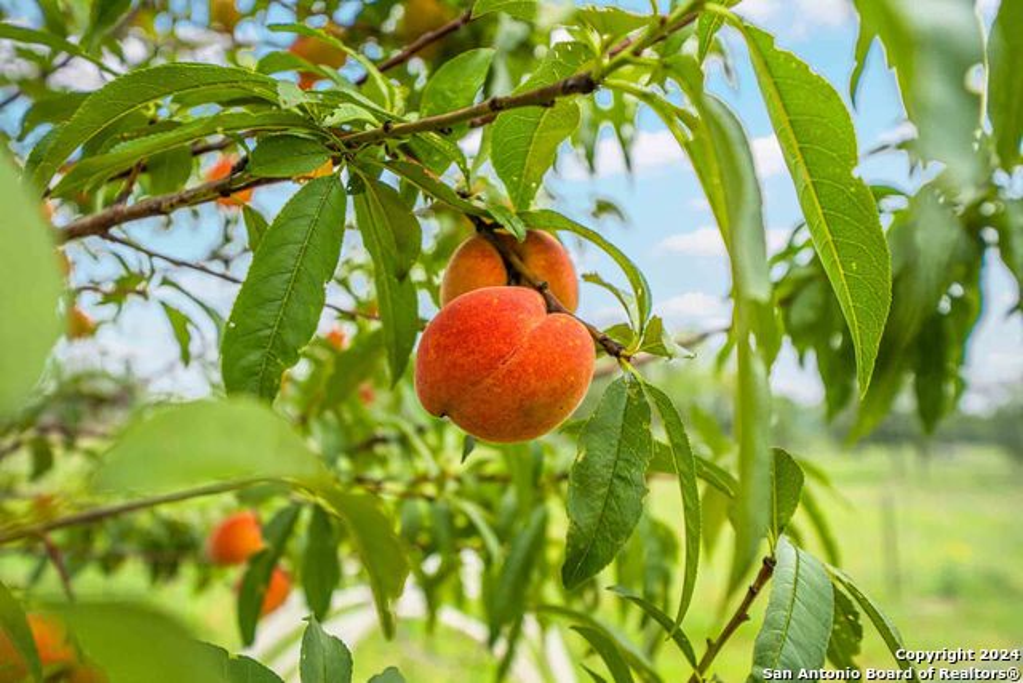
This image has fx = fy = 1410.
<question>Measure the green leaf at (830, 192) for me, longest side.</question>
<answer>About 4.6 inches</answer>
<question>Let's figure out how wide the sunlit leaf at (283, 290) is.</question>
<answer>About 1.1 inches</answer>
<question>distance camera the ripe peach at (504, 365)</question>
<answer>About 19.1 inches</answer>
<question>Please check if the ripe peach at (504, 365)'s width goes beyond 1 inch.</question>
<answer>Yep</answer>
